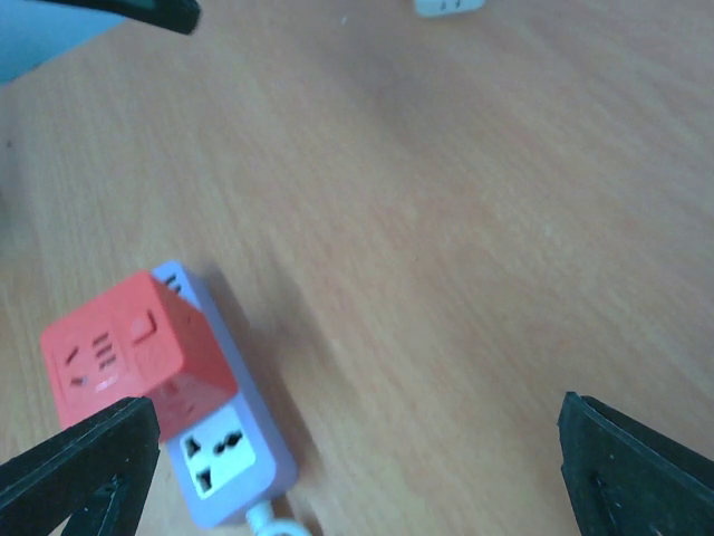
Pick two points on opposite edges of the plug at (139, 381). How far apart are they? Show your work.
Actual size ≈ 7.7 cm
Edges: (90, 300), (171, 434)
Size in the image = √((171 - 90)² + (434 - 300)²) = 157 px
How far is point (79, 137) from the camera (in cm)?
42.2
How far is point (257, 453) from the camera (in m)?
0.219
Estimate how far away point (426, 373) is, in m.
0.250
